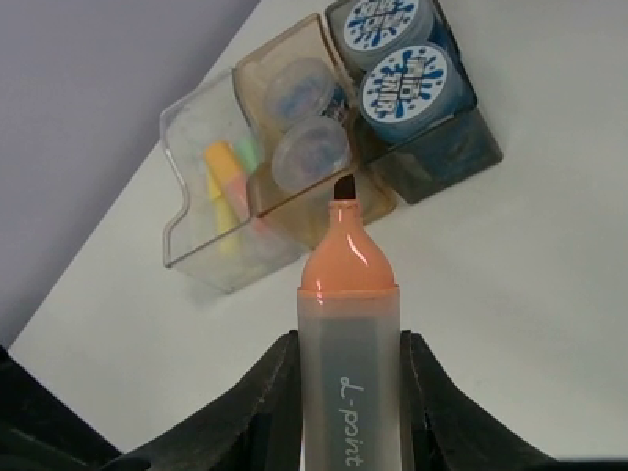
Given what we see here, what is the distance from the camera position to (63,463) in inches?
5.57

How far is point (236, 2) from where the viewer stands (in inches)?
26.36

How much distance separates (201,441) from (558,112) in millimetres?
373

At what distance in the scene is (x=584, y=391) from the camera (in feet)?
1.02

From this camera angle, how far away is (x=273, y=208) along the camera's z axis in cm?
41.3

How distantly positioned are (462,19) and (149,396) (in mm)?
382

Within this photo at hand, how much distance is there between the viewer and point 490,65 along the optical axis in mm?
446

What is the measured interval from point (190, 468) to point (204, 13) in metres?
0.64

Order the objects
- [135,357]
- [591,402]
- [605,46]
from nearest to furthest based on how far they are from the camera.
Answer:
[591,402]
[605,46]
[135,357]

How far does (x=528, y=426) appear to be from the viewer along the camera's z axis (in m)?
0.32

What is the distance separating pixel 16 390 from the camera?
0.15 meters

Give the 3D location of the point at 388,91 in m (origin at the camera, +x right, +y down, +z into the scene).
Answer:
(0.047, -0.089, 0.387)

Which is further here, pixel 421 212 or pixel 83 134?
pixel 83 134

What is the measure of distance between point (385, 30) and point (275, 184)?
0.13 meters

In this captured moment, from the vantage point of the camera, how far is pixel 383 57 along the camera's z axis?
41.2 centimetres

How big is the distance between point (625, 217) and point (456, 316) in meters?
0.11

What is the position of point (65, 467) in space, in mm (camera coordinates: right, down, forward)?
(-56, 52, 141)

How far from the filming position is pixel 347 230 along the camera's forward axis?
13.9 centimetres

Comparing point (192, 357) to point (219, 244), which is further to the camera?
point (192, 357)

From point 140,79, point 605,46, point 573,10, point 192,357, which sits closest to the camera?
point 605,46

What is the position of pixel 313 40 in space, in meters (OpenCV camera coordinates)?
(0.000, -0.147, 0.477)

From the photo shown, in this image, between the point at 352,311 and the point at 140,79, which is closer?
the point at 352,311

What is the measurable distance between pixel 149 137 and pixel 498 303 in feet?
1.44
